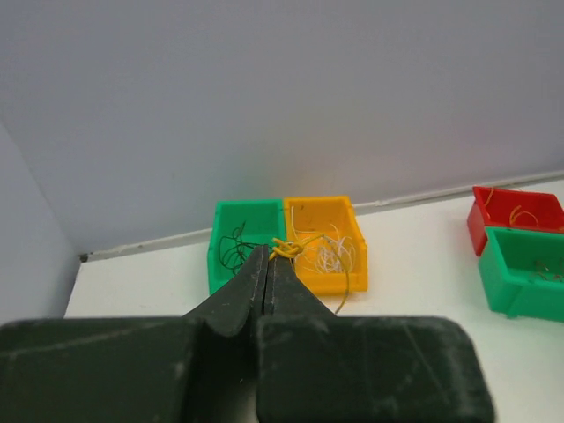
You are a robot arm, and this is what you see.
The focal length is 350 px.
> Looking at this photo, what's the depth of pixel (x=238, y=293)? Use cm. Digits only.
9.3
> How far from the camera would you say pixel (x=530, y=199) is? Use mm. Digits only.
630
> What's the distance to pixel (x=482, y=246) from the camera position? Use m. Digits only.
0.584
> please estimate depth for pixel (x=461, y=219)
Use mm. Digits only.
691
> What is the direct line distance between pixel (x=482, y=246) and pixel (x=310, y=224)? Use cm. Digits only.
29.9
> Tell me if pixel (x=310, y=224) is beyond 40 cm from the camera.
yes
